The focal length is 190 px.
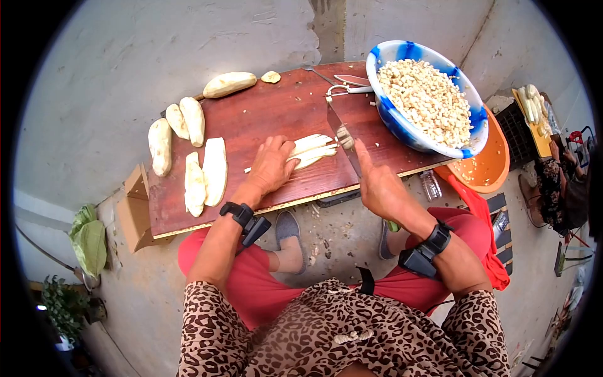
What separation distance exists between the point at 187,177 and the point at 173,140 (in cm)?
16.8

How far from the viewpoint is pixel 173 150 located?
0.480 metres

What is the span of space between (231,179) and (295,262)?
32.6cm

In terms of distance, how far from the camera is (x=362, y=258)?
67.8 centimetres

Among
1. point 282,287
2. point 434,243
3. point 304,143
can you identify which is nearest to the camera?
point 434,243

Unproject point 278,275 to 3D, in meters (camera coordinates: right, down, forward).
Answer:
(-0.114, 0.310, 0.682)

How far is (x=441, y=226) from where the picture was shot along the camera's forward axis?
0.796 ft

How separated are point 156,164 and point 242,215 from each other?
1.152 feet

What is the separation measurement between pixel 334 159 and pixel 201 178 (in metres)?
0.330

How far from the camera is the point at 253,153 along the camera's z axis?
0.468 m

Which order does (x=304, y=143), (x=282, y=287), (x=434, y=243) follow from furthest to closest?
(x=304, y=143)
(x=282, y=287)
(x=434, y=243)

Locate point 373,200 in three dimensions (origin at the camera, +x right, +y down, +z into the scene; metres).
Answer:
(0.101, 0.010, 0.287)

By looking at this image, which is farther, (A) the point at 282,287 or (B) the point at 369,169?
(A) the point at 282,287

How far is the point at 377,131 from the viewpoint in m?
0.463

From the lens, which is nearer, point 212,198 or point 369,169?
point 369,169

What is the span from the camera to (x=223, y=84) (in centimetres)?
44.7

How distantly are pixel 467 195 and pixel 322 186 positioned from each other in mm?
451

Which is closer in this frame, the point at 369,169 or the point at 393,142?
the point at 369,169

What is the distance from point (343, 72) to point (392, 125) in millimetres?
243

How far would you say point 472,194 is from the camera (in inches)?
17.05

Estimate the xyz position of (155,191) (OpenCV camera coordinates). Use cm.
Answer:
(-48.2, -0.8, 46.6)

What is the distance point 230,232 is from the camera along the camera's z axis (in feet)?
1.009

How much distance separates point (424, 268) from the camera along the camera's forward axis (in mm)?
244
